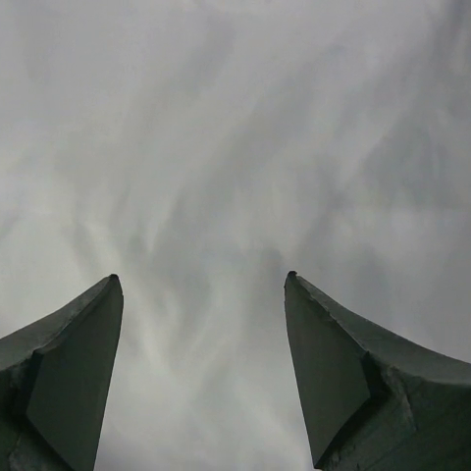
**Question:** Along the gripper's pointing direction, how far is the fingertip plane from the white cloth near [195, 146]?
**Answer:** Looks like 0.121 meters.

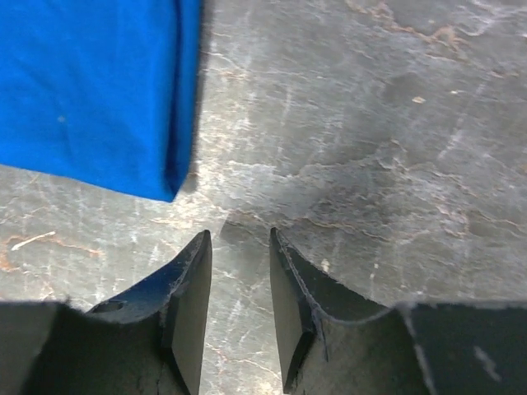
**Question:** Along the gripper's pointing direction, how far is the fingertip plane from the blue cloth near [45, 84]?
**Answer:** Looks like 0.061 meters.

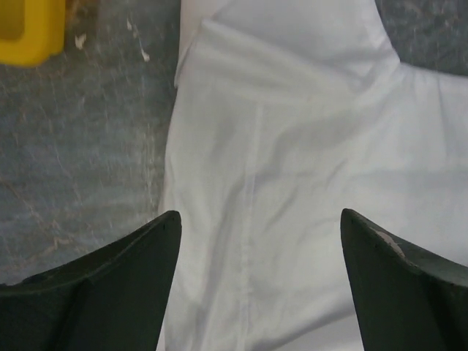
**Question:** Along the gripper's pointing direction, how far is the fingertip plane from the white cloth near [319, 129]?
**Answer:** Looks like 0.130 meters.

